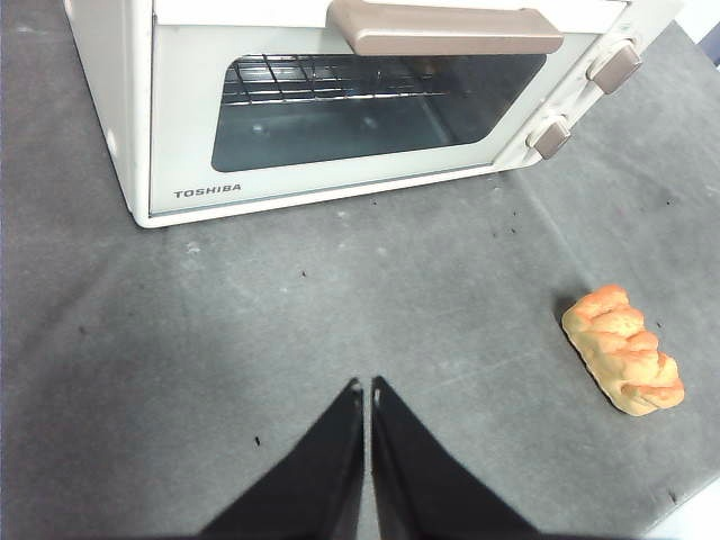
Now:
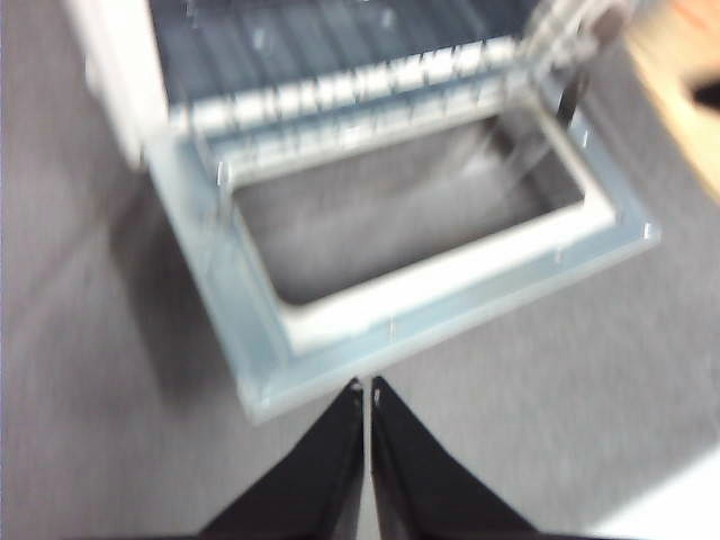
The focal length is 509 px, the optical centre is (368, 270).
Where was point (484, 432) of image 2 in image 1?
hidden
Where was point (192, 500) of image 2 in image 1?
out of view
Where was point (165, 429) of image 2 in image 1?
[146, 486]
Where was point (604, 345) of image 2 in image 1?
[553, 418]
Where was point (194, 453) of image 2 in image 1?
[173, 512]
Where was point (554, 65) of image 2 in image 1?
[504, 173]
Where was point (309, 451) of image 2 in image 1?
on the gripper
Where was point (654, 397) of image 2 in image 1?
[598, 468]
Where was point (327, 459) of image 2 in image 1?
on the gripper
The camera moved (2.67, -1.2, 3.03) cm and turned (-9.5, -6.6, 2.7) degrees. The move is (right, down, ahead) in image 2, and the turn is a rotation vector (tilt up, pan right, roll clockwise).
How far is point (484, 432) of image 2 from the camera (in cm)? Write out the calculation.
Same point in image 1: hidden, so can't triangulate
Depth by eye ~ 31.4 cm
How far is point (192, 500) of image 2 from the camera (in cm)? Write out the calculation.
Same point in image 1: out of view, so can't triangulate
Depth by eye ~ 26.4 cm
